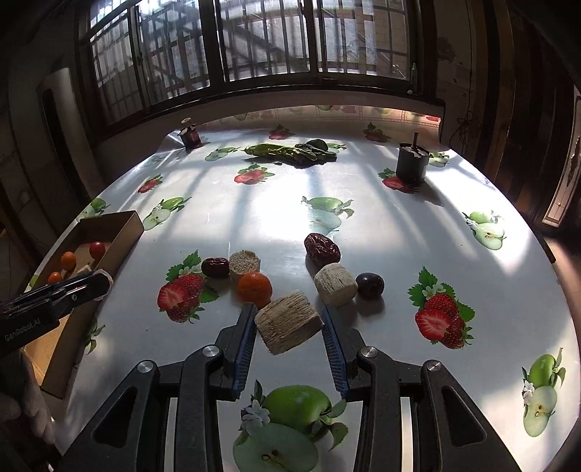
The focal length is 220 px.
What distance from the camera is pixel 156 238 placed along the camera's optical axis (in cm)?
28.9

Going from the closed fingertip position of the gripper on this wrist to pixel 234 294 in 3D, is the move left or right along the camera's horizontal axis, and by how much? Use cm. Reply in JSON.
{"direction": "left", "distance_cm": 5.3}

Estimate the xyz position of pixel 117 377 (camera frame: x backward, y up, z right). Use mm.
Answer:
(-144, -125, -167)

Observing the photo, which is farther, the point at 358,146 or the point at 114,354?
the point at 358,146

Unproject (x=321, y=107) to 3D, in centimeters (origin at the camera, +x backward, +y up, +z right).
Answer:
(-53.1, 40.4, 9.9)

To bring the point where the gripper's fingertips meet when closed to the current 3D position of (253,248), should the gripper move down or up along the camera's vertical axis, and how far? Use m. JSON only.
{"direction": "up", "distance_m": 0.039}

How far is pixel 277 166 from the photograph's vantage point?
1.354 ft

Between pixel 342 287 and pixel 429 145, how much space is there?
22.34 inches

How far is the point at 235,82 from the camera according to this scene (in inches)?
42.90

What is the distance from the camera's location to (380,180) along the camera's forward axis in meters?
0.35

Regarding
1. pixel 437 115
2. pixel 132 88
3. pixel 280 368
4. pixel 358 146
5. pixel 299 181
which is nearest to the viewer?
pixel 280 368

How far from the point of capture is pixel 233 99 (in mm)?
1063

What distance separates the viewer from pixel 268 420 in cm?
12.8

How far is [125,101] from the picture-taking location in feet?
4.04

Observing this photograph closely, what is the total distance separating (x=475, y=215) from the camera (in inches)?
10.24

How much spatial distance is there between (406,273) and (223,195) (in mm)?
293

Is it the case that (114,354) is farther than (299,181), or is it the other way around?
(299,181)

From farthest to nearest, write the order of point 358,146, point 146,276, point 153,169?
1. point 153,169
2. point 358,146
3. point 146,276

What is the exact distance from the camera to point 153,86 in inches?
43.61

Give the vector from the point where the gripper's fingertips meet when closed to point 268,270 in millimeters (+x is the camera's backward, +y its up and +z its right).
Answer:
(-101, 16, -21)

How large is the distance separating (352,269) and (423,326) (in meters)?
0.09

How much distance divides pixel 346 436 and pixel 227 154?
561 millimetres

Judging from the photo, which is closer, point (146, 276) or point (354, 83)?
point (146, 276)

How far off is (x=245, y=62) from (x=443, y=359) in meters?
1.58

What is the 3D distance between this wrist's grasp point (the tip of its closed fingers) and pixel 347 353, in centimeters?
5.7

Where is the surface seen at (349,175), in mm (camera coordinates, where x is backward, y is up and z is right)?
(-363, 131, 110)

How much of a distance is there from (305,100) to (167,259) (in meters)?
1.16
